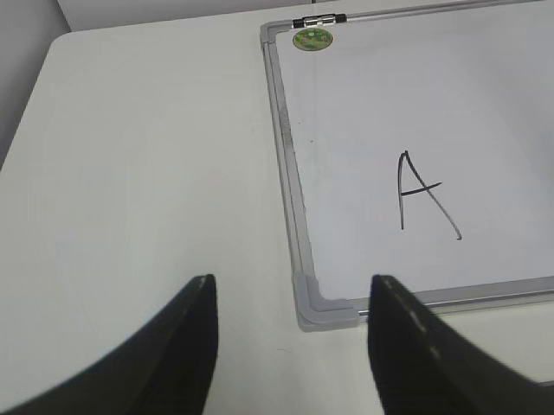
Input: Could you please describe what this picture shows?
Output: A grey-framed whiteboard with a letter A on it lies on a pale tabletop, with two dark gripper fingers reaching in from the bottom of the view.
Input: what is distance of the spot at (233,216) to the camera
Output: Around 0.41 m.
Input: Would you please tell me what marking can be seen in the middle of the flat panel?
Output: A dark capital letter A
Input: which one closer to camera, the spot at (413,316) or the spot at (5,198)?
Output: The spot at (413,316).
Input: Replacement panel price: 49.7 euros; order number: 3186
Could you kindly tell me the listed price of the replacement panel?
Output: The replacement panel is listed at 49.7 euros.
